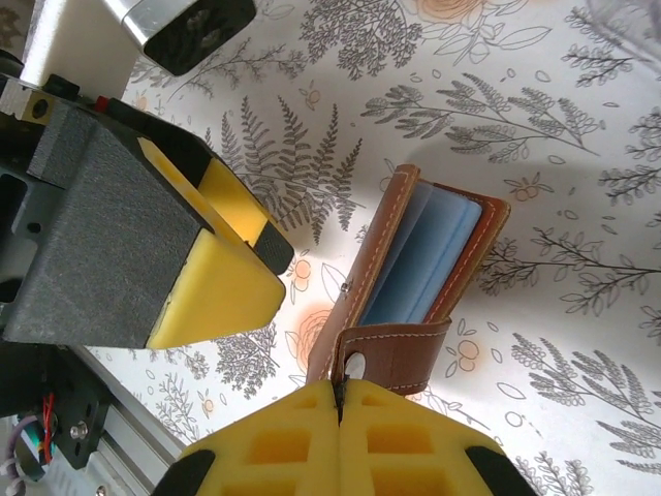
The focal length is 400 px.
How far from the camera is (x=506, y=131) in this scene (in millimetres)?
176

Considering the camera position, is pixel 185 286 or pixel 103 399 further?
pixel 103 399

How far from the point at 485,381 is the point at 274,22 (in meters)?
0.241

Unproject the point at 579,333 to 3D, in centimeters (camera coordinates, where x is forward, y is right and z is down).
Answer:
(15.6, 9.6, 3.3)

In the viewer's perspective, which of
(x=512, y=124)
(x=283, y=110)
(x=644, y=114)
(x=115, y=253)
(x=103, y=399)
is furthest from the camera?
(x=103, y=399)

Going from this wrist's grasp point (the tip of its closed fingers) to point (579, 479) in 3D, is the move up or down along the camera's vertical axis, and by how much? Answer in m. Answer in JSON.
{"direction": "down", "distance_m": 0.053}

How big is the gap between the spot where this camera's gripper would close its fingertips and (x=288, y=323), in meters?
0.141

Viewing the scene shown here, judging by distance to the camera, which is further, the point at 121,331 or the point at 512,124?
the point at 512,124

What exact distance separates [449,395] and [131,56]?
0.624 ft

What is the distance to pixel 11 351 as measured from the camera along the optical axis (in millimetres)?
336

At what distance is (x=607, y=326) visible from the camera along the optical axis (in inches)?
5.95

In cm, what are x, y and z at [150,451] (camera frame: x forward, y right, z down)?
(28.9, -13.3, 14.7)

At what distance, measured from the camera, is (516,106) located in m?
0.174

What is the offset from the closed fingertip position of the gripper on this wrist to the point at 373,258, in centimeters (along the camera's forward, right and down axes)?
(3.0, 1.1, -3.2)

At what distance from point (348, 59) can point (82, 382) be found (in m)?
0.319

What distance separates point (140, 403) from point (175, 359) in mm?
53

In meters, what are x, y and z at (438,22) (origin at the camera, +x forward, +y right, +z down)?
(0.197, 0.052, -0.111)

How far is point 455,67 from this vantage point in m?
0.190

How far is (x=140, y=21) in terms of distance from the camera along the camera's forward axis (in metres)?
0.128

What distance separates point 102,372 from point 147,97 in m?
0.227

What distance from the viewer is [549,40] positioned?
169 mm

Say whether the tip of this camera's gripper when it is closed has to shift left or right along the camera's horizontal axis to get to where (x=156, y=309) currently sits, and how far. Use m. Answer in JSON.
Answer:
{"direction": "left", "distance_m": 0.046}

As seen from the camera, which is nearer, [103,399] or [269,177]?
[269,177]

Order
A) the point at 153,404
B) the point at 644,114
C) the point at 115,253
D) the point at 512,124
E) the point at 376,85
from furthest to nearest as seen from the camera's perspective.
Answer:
the point at 153,404 → the point at 376,85 → the point at 512,124 → the point at 644,114 → the point at 115,253

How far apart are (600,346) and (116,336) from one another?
0.166 metres

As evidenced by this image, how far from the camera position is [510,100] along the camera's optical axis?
0.176m

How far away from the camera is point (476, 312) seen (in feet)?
0.580
